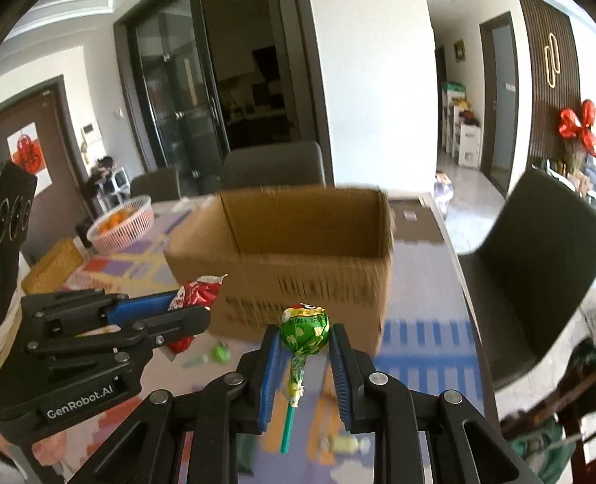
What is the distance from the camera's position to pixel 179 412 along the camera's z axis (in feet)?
0.193

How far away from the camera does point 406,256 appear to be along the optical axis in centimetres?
41.1

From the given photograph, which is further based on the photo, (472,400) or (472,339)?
(472,339)

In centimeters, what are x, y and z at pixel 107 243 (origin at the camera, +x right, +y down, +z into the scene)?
(-56.5, -1.0, 58.7)

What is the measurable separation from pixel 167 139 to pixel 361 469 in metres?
2.214

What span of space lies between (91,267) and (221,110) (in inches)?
53.33

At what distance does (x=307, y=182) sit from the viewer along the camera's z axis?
799 millimetres

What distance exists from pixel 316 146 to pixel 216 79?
119.1 cm

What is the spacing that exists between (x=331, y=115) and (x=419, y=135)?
481mm

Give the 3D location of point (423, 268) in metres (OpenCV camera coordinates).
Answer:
(0.208, 0.040, 0.379)

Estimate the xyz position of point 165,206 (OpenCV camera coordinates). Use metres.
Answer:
(-0.490, -0.141, 0.834)

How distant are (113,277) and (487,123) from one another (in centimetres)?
378.1

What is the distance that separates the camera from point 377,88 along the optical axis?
3.542ft

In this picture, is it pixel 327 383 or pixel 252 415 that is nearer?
pixel 252 415

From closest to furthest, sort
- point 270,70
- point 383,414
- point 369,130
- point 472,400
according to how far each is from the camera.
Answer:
point 383,414, point 472,400, point 369,130, point 270,70

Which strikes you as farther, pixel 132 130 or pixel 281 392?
pixel 132 130

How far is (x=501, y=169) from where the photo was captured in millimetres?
2393

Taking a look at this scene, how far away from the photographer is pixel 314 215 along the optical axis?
1.099ft

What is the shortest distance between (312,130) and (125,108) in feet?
5.175

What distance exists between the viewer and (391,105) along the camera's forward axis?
1109mm

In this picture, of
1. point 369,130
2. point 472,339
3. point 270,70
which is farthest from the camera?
point 270,70

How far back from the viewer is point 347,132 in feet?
4.174

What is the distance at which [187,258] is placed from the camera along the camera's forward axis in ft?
0.763
